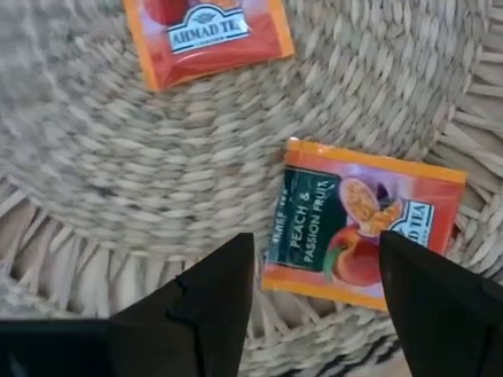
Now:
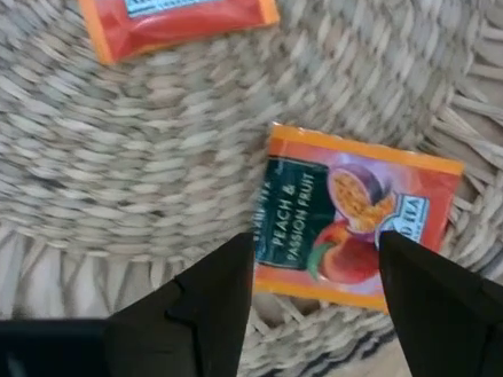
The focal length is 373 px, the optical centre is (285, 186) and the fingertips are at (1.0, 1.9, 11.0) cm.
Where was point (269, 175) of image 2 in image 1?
[287, 184]
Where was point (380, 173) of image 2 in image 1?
[388, 182]
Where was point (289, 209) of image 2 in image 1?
[305, 214]
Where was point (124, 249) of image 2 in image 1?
[161, 249]
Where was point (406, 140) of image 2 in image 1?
[411, 152]
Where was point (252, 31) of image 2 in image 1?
[272, 62]
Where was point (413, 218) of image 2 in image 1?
[419, 223]
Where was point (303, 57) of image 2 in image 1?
[316, 83]
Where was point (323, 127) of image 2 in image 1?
[336, 142]
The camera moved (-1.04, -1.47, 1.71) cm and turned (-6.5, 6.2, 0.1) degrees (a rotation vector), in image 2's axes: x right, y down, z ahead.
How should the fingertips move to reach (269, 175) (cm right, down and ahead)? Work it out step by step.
In image 1: (287, 184)
Lens distortion: small
Without the rotation = (287, 184) rotated by (6.5, -6.2, -0.1) degrees = (246, 141)
Parallax in y = 141 - 175 = -34 px
Pixels from centre = 141 - 186 = -45 px
Depth = (focal length * move down - pixels from centre * move ahead) / parallax = (373 * (-1.47) - (-45) * 1.71) / (-34) = (-548.31 - (-76.95)) / (-34) = -471.36 / (-34) = 13.9 cm
Right of the camera = (x - centre x) * depth / focal length = (269 - 285) * 13.9 / 373 = -0.6 cm
Down from the camera = (y - centre y) * depth / focal length = (175 - 186) * 13.9 / 373 = -0.4 cm
Offset = (right, down, depth) - fingertips = (-0.6, -0.4, 13.9) - (1.0, 1.9, 11.0) = (-1.6, -2.3, 2.9) cm
Between the fingers? no
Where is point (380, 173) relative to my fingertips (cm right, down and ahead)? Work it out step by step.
In image 1: (388, 182)
Lens distortion: small
Without the rotation = (388, 182) rotated by (6.5, -6.2, -0.1) degrees = (346, 140)
Parallax in x = 346 - 380 = -34 px
Pixels from centre = 346 - 285 = 61 px
Depth = (focal length * move right - pixels from centre * move ahead) / parallax = (373 * (-1.04) - 61 * 1.71) / (-34) = (-387.92 - 104.31) / (-34) = -492.23 / (-34) = 14.5 cm
Right of the camera = (x - centre x) * depth / focal length = (380 - 285) * 14.5 / 373 = 3.7 cm
Down from the camera = (y - centre y) * depth / focal length = (173 - 186) * 14.5 / 373 = -0.5 cm
Offset = (right, down, depth) - fingertips = (3.7, -0.5, 14.5) - (1.0, 1.9, 11.0) = (2.7, -2.4, 3.5) cm
Between the fingers? no
